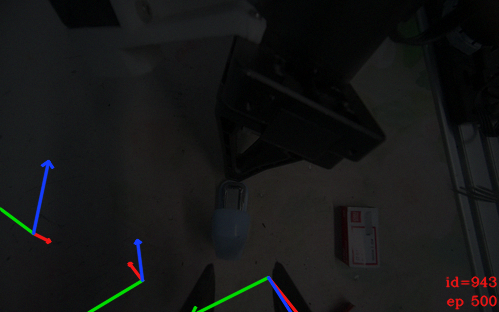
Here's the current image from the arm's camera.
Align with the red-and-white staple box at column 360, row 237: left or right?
right
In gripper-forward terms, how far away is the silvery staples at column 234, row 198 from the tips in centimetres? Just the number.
6.9
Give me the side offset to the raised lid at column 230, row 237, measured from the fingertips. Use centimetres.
0.7 left
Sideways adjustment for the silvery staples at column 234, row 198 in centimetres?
0.6 left
